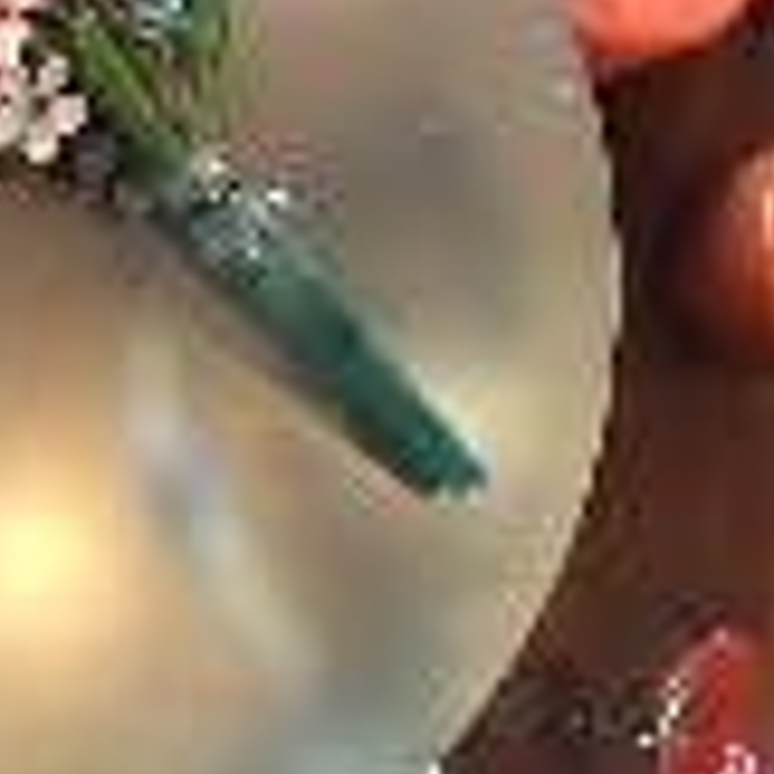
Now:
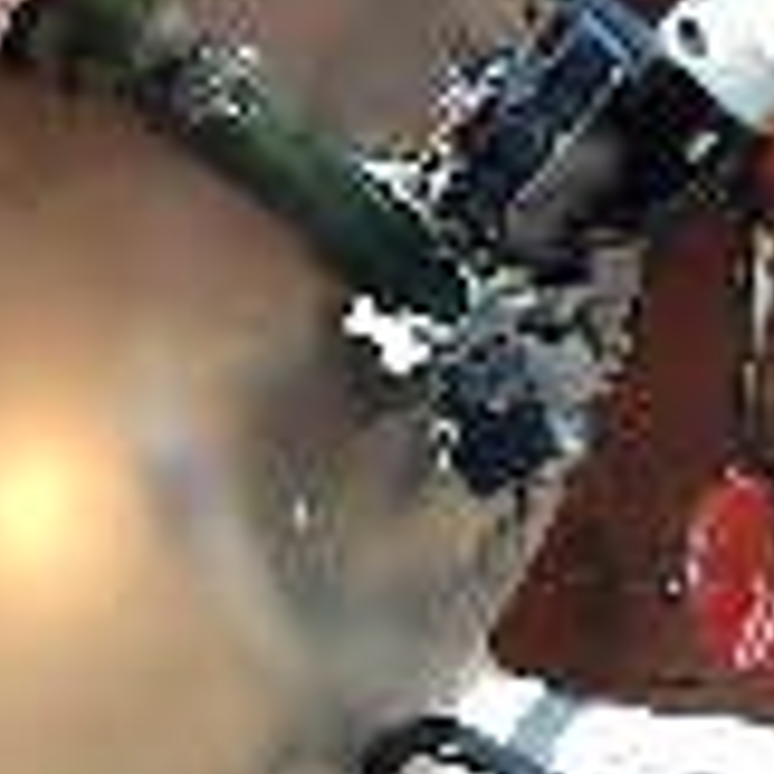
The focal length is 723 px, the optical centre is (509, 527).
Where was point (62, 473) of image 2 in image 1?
[61, 551]
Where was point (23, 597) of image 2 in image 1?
[17, 656]
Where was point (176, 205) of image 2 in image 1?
[195, 328]
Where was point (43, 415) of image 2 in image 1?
[47, 496]
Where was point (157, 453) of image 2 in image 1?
[150, 551]
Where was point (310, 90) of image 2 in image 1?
[327, 241]
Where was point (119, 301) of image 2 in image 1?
[130, 408]
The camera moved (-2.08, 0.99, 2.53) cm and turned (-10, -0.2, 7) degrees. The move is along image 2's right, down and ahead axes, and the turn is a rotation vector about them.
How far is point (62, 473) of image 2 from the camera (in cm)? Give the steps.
Same point in image 1: (61, 551)
Lens distortion: too large to triangulate
Estimated depth ≈ 29.8 cm
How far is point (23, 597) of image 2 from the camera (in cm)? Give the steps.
Same point in image 1: (17, 656)
Lens distortion: too large to triangulate
Estimated depth ≈ 28.8 cm
